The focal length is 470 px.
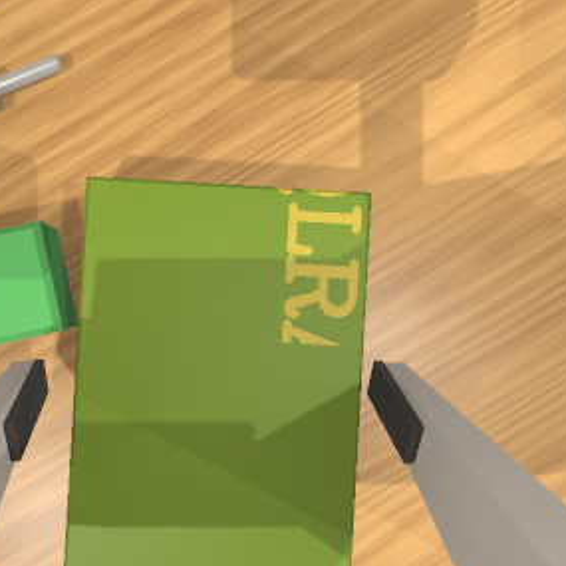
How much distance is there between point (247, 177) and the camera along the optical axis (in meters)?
0.122

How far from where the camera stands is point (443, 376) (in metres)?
0.132

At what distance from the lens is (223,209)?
0.100m

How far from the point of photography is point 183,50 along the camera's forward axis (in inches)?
4.65

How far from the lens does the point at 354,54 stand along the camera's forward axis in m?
0.128

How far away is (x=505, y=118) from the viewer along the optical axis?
5.35 inches

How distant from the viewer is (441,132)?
132 millimetres

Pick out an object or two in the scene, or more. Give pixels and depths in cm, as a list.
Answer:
- box (215,429): 9.9 cm

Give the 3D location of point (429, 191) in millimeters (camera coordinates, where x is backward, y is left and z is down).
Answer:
(-132, -35, -24)

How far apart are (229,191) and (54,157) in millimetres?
49

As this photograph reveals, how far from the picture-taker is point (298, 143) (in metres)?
0.124

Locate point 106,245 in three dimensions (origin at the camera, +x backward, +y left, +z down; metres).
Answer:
(-0.094, 0.038, -0.008)
